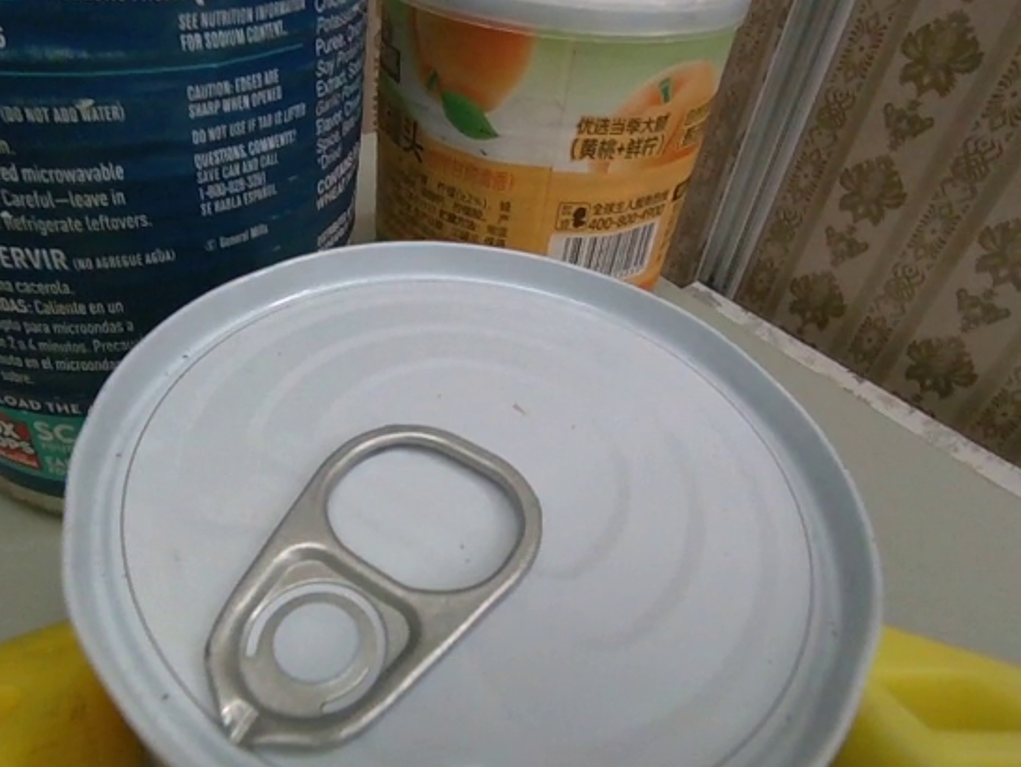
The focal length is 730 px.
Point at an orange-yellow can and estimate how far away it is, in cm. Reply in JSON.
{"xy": [554, 55], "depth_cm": 12.7}
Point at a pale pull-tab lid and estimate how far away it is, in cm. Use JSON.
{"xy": [320, 638], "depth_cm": 5.6}
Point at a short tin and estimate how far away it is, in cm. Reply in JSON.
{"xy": [666, 666], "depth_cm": 5.8}
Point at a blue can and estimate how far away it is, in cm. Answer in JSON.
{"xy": [92, 120], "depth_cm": 8.6}
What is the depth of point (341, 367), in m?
0.080
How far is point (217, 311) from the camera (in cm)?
8.2
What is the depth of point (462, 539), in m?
0.065
